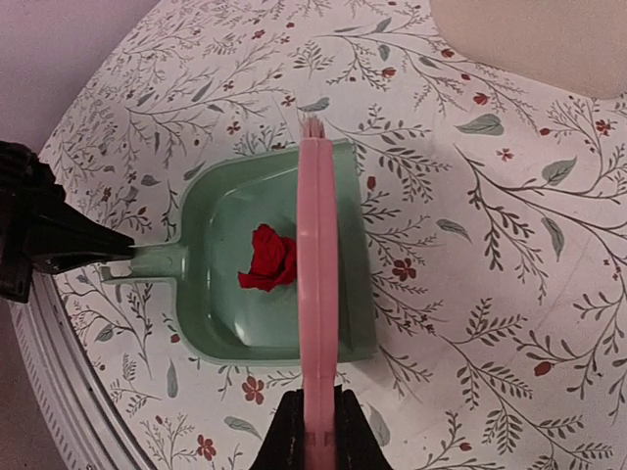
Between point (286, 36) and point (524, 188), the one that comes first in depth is point (524, 188).
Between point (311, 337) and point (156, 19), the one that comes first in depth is point (311, 337).
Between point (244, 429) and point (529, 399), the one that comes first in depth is point (529, 399).
